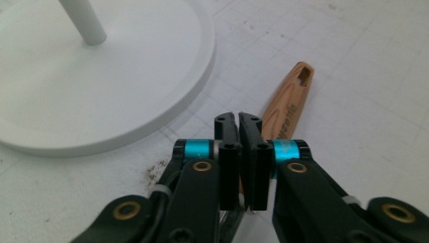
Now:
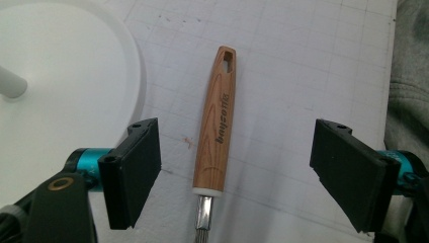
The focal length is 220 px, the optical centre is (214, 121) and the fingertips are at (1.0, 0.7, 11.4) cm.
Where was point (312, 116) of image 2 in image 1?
[389, 168]
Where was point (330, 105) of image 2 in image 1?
[417, 164]
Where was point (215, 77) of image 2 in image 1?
[286, 85]
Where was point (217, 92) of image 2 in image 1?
[285, 99]
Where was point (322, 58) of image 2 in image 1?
[414, 110]
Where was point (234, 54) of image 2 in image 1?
[312, 72]
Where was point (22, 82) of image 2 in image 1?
[103, 34]
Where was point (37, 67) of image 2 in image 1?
[121, 28]
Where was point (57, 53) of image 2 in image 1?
[143, 22]
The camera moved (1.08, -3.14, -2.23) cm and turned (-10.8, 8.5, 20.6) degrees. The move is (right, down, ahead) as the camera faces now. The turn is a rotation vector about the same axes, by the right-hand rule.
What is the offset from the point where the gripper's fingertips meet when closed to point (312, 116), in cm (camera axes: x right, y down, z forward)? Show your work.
Same point in image 1: (389, 168)
Lens distortion: small
With the camera's turn undone = (389, 168) rotated by (10.8, -8.5, -20.6) degrees = (340, 72)
Parallax in y = 72 - 116 = -44 px
Pixels from centre = 72 - 121 = -49 px
Depth = (focal length · move down - pixels from centre · move ahead) / parallax = (220 · (-3.14) - (-49) · (-2.23)) / (-44) = (-690.8 - 109.27) / (-44) = -800.07 / (-44) = 18.2 cm
Right of the camera = (x - centre x) · depth / focal length = (312 - 214) · 18.2 / 220 = 8.1 cm
Down from the camera = (y - centre y) · depth / focal length = (116 - 121) · 18.2 / 220 = -0.4 cm
From the fingertips = (right, down, depth) - fingertips = (8.1, -0.4, 18.2) - (1.0, 0.7, 11.4) = (7.1, -1.1, 6.8) cm
Is that point where the fingertips would close? no
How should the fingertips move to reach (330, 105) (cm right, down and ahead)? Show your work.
Same point in image 1: (417, 164)
Lens distortion: small
With the camera's turn undone = (417, 164) rotated by (10.8, -8.5, -20.6) degrees = (361, 60)
Parallax in y = 60 - 105 = -45 px
Pixels from centre = 60 - 121 = -61 px
Depth = (focal length · move down - pixels from centre · move ahead) / parallax = (220 · (-3.14) - (-61) · (-2.23)) / (-45) = (-690.8 - 136.03) / (-45) = -826.83 / (-45) = 18.4 cm
Right of the camera = (x - centre x) · depth / focal length = (330 - 214) · 18.4 / 220 = 9.7 cm
Down from the camera = (y - centre y) · depth / focal length = (105 - 121) · 18.4 / 220 = -1.3 cm
From the fingertips = (right, down, depth) - fingertips = (9.7, -1.3, 18.4) - (1.0, 0.7, 11.4) = (8.7, -2.0, 7.0) cm
Is that point where the fingertips would close? no
